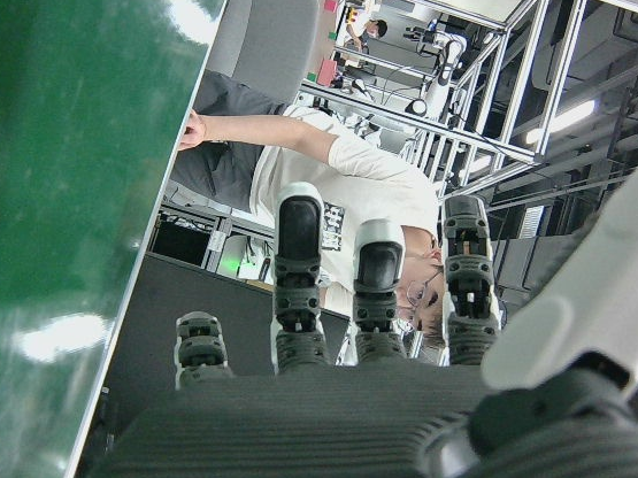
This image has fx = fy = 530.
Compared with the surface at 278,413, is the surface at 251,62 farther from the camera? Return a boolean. True
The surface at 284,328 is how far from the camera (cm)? 19.9 cm.
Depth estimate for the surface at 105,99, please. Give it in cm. 15.1 cm.
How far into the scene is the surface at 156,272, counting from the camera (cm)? 57.7 cm.
